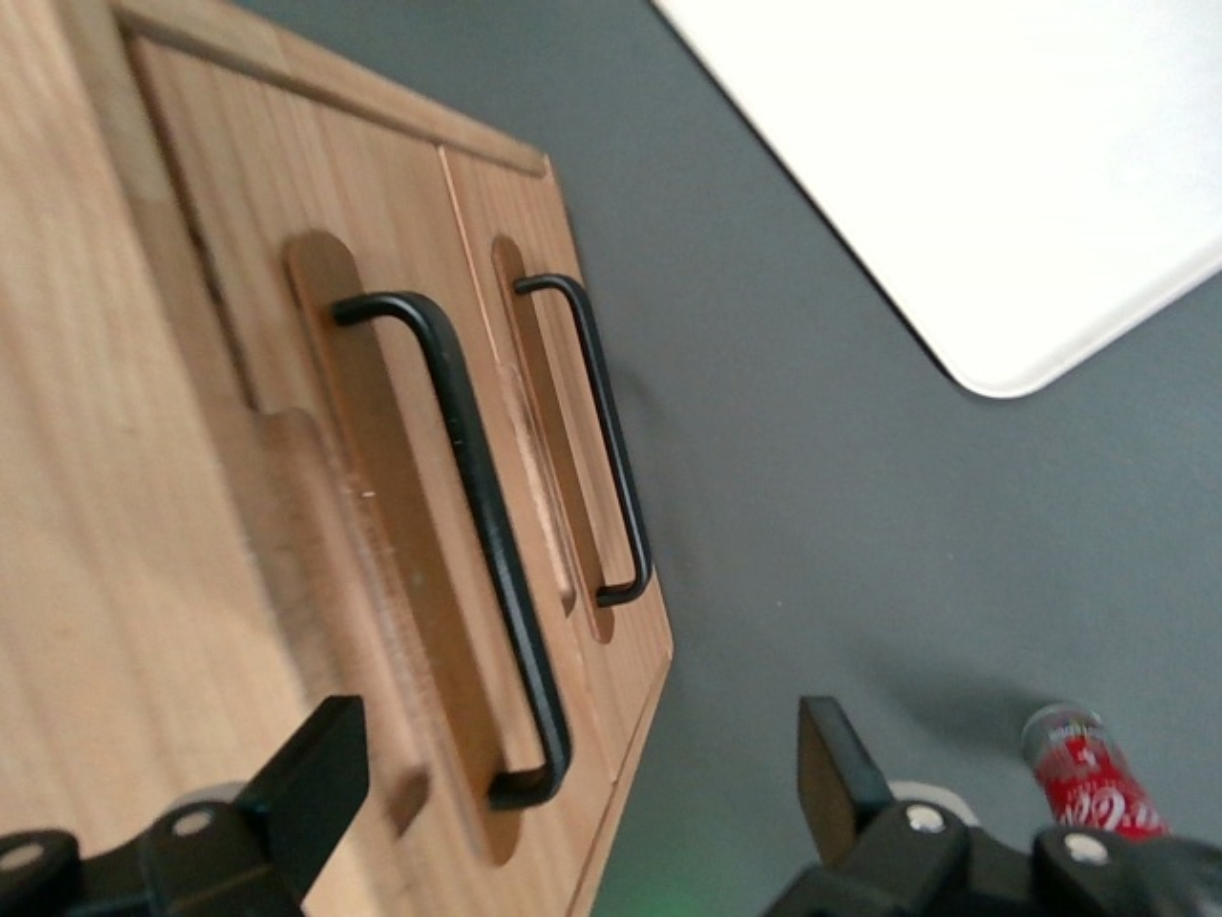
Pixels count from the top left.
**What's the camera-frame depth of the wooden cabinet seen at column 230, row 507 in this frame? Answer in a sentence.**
The wooden cabinet seen at column 230, row 507 lies at roughly 14.6 cm from the camera.

